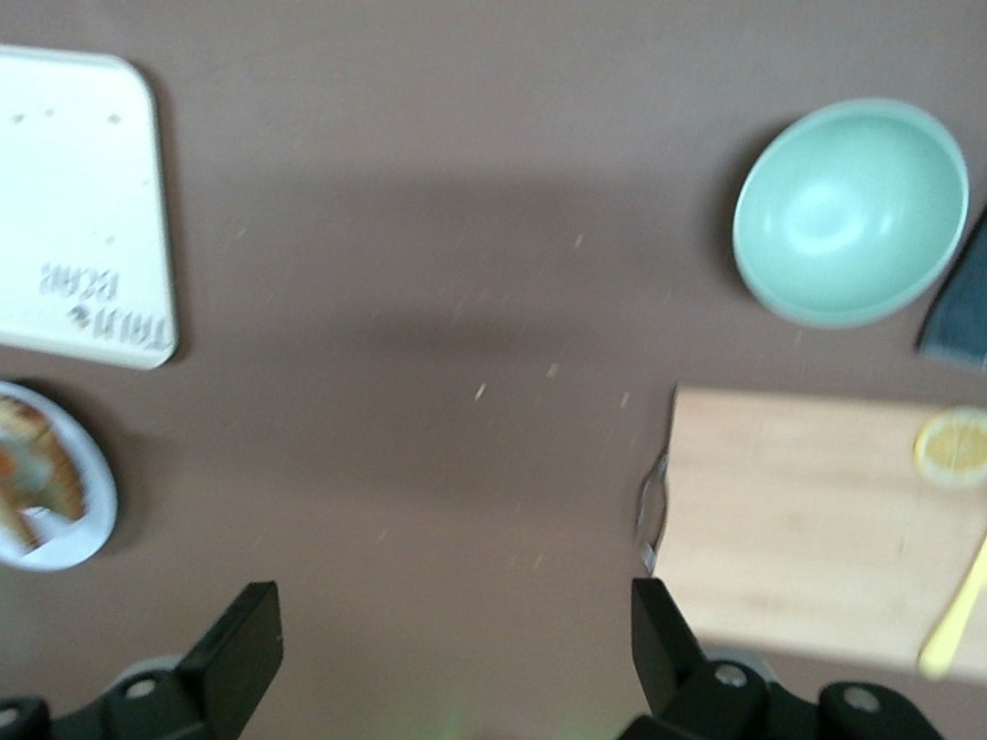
<question>Left/right offset of the cutting board seen at [810, 543] with respect to the end effector in cm? Tell me briefly.</question>
<answer>Maybe 27.5cm right.</answer>
<question>Where along the depth axis is the lemon slice seen at [950, 443], counting from the camera in cm? Tell me briefly.</question>
<answer>Approximately 44.3cm.</answer>
<question>Must the end effector translate rightward to align with the lemon slice seen at [950, 443]? Write 1 for yes and 0 for no.</question>
<answer>1</answer>
<question>how far till the fingertips are even with the cutting board seen at [810, 543]
In cm, please. Tell me briefly.</question>
<answer>31.5cm ahead.</answer>
